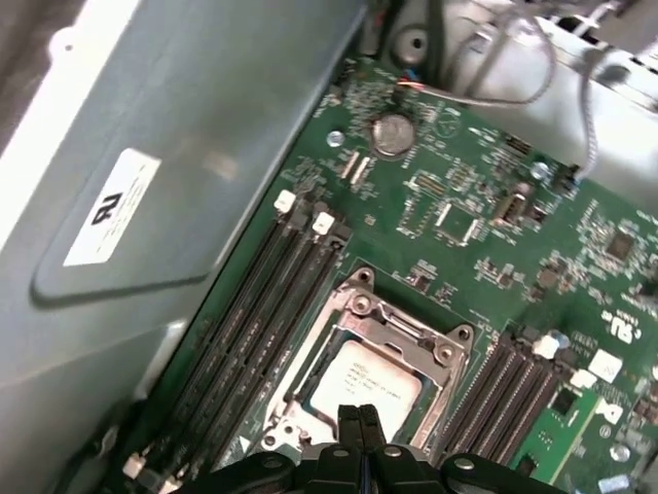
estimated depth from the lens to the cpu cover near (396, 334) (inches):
7.6
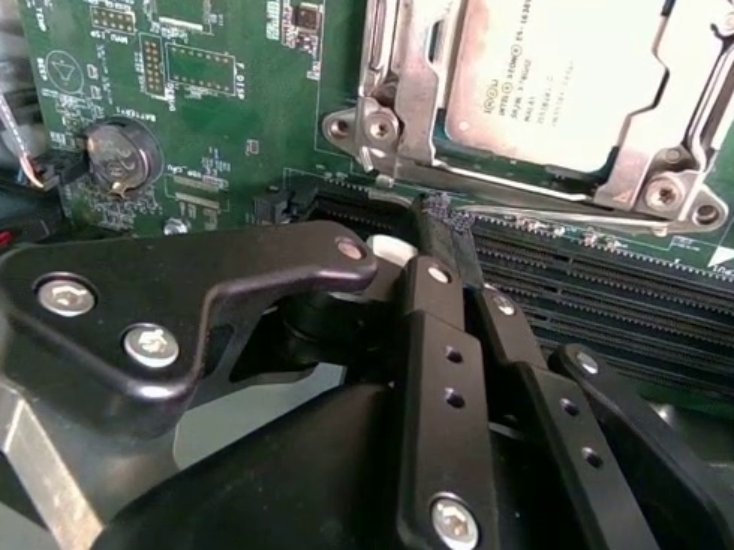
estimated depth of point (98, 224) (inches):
8.1
